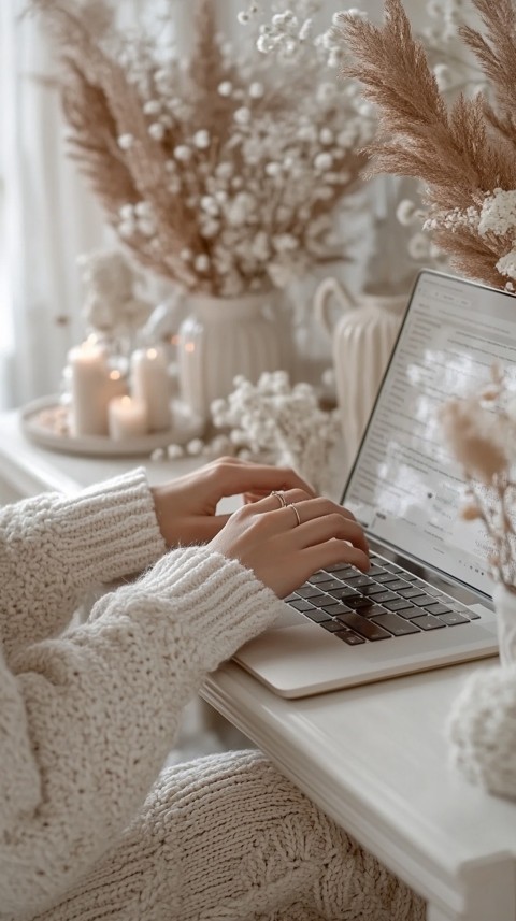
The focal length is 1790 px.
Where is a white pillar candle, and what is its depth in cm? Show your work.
Pixel: (88, 388)
Edges: (88, 337), (89, 434)
Size in the image = √((89 - 88)² + (434 - 337)²) = 97 px
Physical size ≈ 13.8 cm
Distance from the camera = focal length × physical size / size in the image = 1790 × 13.8 / 97 = 254.7 cm
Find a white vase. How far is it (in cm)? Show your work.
Pixel: (359, 350)
Edges: (348, 466), (361, 294)
Size in the image = √((361 - 348)² + (466 - 294)²) = 172 px
Physical size ≈ 22.1 cm
Distance from the camera = focal length × physical size / size in the image = 1790 × 22.1 / 172 = 230.0 cm
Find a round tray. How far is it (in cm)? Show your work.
Pixel: (61, 440)
Edges: (23, 427), (199, 435)
Size in the image = √((199 - 23)² + (435 - 427)²) = 176 px
Physical size ≈ 24.9 cm
Distance from the camera = focal length × physical size / size in the image = 1790 × 24.9 / 176 = 253.2 cm
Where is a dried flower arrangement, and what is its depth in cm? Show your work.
Pixel: (281, 426)
Edges: (229, 394), (330, 456)
Size in the image = √((330 - 229)² + (456 - 394)²) = 119 px
Physical size ≈ 14.6 cm
Distance from the camera = focal length × physical size / size in the image = 1790 × 14.6 / 119 = 219.6 cm
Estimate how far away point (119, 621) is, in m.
1.68
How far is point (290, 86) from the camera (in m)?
2.47
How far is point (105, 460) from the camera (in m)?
2.48
